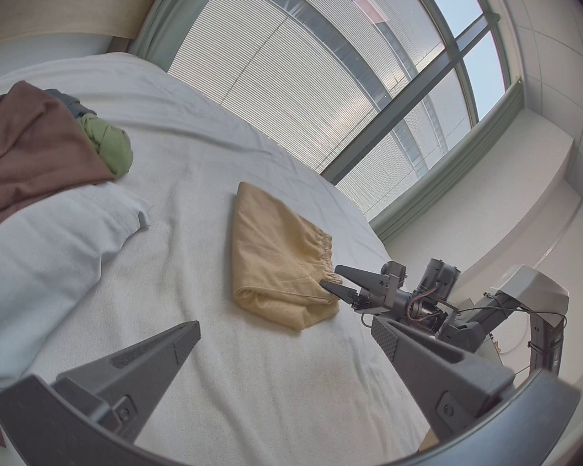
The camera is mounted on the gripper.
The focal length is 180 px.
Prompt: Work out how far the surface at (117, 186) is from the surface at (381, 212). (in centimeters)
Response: That's roughly 197.1 cm.

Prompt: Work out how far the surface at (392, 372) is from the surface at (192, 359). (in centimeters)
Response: Close to 44.4 cm.

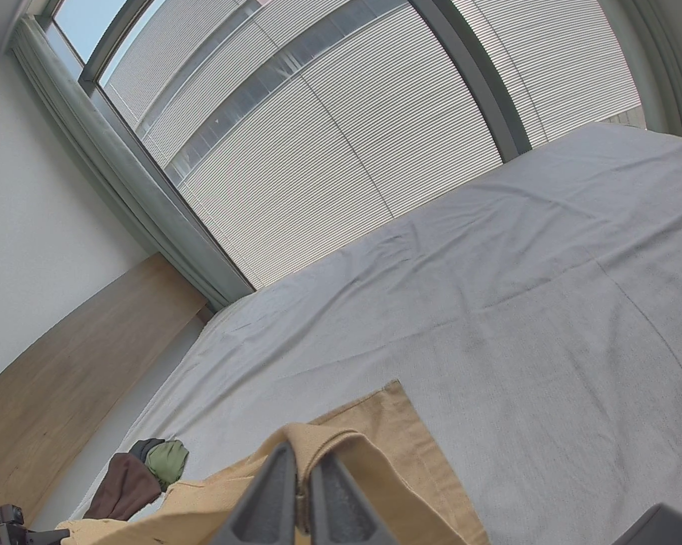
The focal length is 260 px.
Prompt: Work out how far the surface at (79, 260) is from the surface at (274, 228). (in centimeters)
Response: That's roughly 94.2 cm.

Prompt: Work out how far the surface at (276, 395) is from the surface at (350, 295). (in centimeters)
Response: Close to 29.4 cm.

